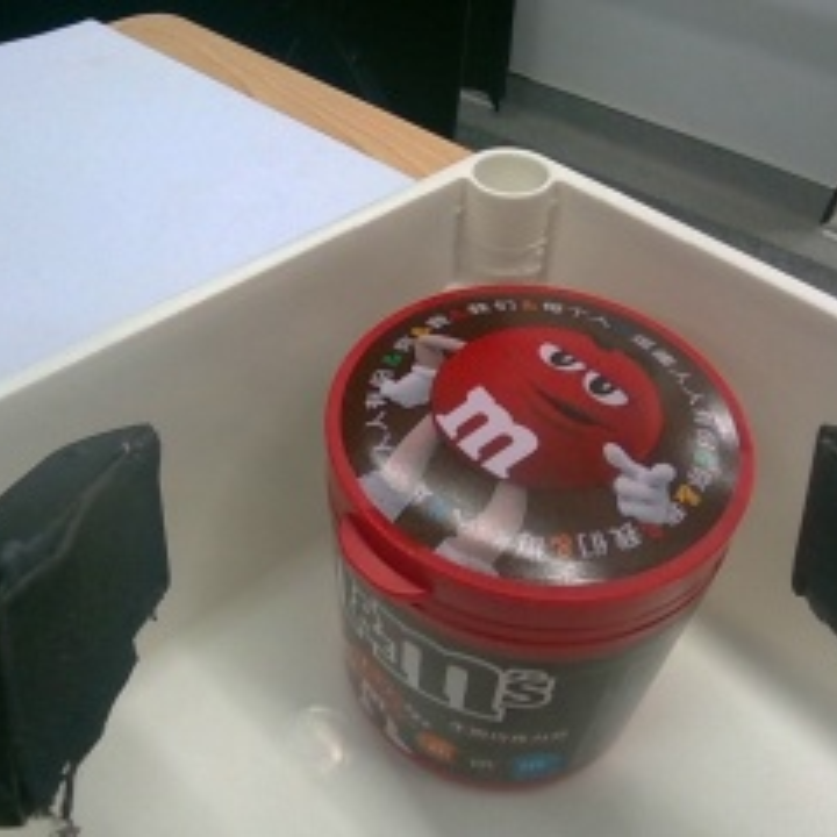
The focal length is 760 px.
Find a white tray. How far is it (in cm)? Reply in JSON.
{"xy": [762, 751], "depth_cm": 15.2}
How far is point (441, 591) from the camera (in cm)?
9.9
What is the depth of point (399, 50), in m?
1.175
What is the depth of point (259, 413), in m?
0.147
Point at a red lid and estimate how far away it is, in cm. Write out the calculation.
Location: (542, 448)
Opposite edges: (333, 463), (751, 463)
Size in the image = 751 - 333 = 418 px
True size: about 6.0 cm
Distance = focal length * true size / size in the image = 760 * 6.0 / 418 = 10.9 cm
